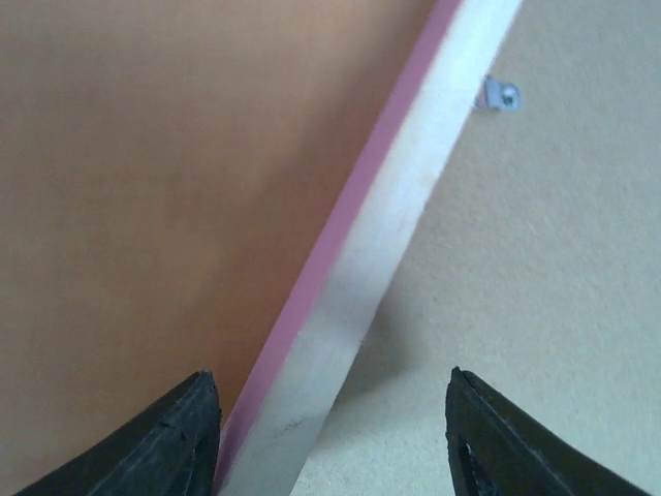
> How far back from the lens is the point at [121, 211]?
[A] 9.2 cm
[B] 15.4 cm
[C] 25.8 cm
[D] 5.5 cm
A
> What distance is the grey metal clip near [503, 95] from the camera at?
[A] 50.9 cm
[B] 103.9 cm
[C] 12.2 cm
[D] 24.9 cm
C
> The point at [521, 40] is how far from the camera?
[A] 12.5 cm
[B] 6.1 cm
A
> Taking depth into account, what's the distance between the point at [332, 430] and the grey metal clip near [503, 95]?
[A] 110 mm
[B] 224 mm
A
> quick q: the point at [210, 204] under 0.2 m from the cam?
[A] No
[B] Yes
B
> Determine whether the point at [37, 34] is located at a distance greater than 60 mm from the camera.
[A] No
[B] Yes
B
